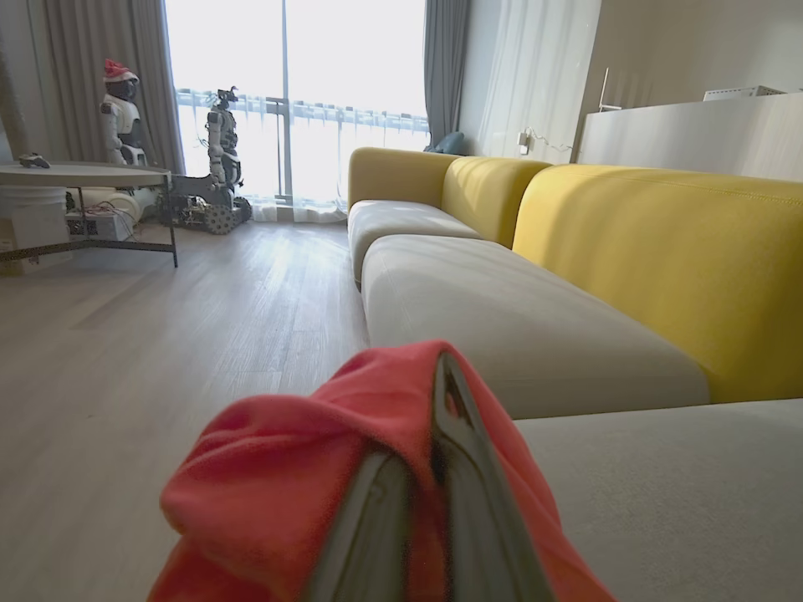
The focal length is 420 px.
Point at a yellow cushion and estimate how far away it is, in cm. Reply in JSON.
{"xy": [759, 266], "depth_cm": 68.7}
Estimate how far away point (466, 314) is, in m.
0.810
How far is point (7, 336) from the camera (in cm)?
128.3
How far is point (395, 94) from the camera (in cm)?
361.6
